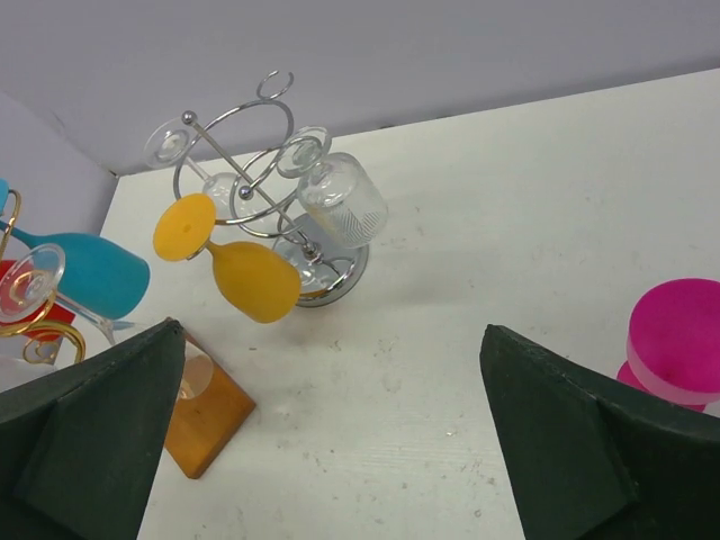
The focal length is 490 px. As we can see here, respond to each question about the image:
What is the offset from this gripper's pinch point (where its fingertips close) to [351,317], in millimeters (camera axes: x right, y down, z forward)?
(-3, 44, 488)

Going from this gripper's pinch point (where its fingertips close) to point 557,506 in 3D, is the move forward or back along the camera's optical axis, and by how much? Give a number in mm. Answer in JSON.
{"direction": "back", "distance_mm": 49}

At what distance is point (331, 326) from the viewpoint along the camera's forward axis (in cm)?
64.1

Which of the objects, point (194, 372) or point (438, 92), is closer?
point (194, 372)

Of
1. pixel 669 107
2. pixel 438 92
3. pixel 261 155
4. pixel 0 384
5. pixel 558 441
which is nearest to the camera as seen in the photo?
pixel 558 441

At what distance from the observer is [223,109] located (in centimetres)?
76.6

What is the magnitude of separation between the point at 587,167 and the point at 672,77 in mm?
166

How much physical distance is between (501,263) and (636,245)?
145 millimetres

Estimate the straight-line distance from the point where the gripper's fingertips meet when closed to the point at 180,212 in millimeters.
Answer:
381

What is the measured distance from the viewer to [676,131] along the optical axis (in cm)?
59.1

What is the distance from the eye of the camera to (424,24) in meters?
0.60

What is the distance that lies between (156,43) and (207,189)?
229 millimetres

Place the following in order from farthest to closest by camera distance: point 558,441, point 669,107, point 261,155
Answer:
point 261,155
point 669,107
point 558,441

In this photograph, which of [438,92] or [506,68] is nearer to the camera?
[506,68]

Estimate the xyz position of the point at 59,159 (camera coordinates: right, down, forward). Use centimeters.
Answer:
(-54.4, -20.0, 85.3)

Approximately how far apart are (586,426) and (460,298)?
1.689 feet

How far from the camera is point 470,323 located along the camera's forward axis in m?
0.58

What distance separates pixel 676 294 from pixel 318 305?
0.41 m

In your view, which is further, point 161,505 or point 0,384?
point 161,505

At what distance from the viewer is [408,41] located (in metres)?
0.62

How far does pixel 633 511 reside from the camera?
7.5cm

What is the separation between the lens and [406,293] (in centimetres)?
62.5

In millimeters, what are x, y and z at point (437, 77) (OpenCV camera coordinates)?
(105, -264, 670)

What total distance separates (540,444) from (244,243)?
468mm

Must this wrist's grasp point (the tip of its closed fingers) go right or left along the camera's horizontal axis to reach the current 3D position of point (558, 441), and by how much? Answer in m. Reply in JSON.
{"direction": "right", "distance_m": 0.049}

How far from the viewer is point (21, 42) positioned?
2.202 ft

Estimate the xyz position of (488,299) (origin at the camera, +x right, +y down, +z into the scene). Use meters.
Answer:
(0.151, 0.035, 0.582)
